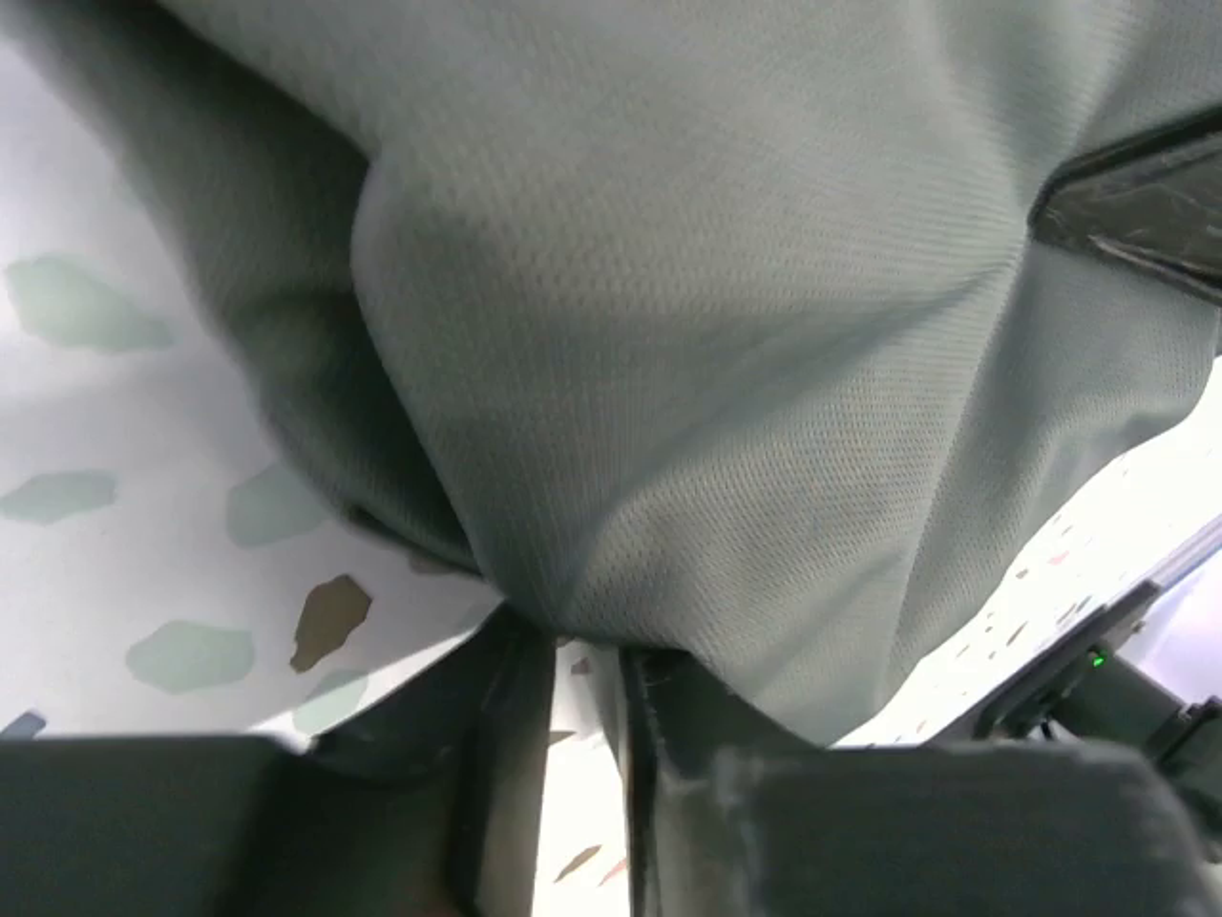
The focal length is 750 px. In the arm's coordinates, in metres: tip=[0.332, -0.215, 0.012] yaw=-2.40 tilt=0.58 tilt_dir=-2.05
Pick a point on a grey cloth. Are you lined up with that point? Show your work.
Grey cloth: at (749, 381)
Going straight down, the gripper lands at: (574, 577)
Offset right in the picture ~ 0.024 m
Offset up in the picture ~ 0.047 m
Picture right, in the arm's axes = (cos(yaw), sin(yaw)) = (cos(-2.40), sin(-2.40)) = (-0.737, -0.675)
Picture up, in the arm's axes = (-sin(yaw), cos(yaw)) = (0.675, -0.737)
Move = offset right * picture right + offset up * picture up = 0.024 * (-0.737, -0.675) + 0.047 * (0.675, -0.737) = (0.014, -0.051) m
Target = tip + move = (0.332, -0.215) + (0.014, -0.051) = (0.346, -0.266) m
Distance to move = sqrt(0.014**2 + (-0.051)**2) = 0.053 m
Lined up (within 0.02 m)? 0.053 >= 0.02, so no
